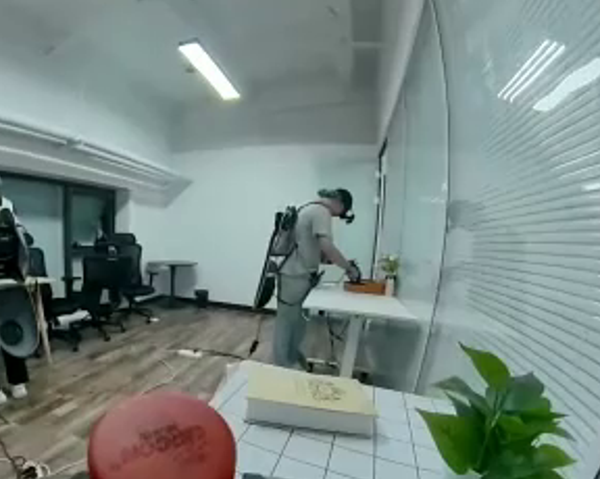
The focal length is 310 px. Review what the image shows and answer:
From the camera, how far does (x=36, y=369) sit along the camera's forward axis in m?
1.720

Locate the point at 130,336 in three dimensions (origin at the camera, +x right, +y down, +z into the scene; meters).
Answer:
(-1.790, 1.014, 2.944)

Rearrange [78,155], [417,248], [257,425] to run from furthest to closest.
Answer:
[78,155]
[417,248]
[257,425]

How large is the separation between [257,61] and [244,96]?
0.866 meters

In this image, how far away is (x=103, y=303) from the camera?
2.728 m

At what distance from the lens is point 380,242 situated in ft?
13.641

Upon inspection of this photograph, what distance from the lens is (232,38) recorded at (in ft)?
11.781

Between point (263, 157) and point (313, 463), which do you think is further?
point (263, 157)

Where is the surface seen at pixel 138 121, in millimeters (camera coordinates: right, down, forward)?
(-2109, -1778, 4095)

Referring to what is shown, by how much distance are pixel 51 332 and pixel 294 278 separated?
2.492 m

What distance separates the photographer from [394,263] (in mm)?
2421

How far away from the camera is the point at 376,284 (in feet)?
8.213

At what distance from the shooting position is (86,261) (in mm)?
2435

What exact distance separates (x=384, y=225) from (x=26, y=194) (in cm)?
401.7

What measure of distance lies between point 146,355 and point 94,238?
215.9cm

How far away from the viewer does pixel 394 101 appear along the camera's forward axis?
305.1 centimetres

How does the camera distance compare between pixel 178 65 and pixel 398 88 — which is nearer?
pixel 398 88

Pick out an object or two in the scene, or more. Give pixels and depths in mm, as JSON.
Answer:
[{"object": "red cap", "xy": [161, 461], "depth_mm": 55}]
